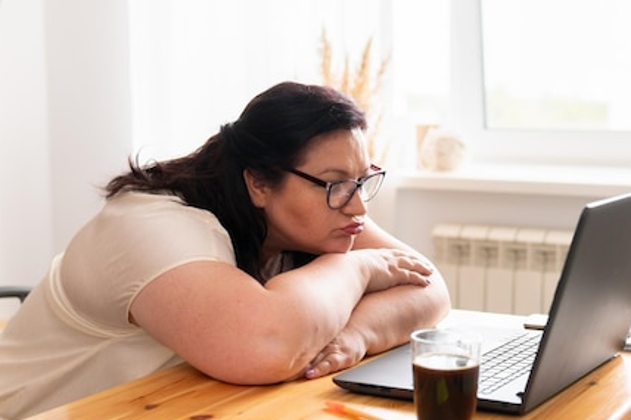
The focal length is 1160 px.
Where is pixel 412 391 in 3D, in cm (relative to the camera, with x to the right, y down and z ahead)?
(13, 24, 151)

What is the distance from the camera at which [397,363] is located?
5.52ft

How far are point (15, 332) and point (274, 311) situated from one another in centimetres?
53

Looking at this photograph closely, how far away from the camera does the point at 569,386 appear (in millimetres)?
1565

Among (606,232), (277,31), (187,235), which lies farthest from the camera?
(277,31)

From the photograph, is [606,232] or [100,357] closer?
[606,232]

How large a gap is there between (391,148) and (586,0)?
0.72 meters

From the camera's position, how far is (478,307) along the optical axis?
328 cm

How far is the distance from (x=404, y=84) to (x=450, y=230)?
562 mm

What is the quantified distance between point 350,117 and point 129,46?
6.35ft

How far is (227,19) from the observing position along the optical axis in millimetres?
3512

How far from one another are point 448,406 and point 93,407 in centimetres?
48

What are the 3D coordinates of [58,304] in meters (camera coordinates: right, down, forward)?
(-0.40, 0.15, 1.82)

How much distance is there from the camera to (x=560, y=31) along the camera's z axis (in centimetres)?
343

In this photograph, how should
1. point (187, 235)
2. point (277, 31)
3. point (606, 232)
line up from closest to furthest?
1. point (606, 232)
2. point (187, 235)
3. point (277, 31)

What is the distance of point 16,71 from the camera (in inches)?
146

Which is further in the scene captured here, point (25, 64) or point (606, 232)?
point (25, 64)

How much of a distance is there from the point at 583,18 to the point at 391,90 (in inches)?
24.0

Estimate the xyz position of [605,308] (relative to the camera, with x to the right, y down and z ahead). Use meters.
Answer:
(0.39, 0.13, 1.54)

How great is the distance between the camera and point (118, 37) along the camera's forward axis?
3.69 meters

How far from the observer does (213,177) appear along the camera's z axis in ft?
6.20

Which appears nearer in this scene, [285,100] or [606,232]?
[606,232]

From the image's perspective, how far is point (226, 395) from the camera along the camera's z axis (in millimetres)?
1558
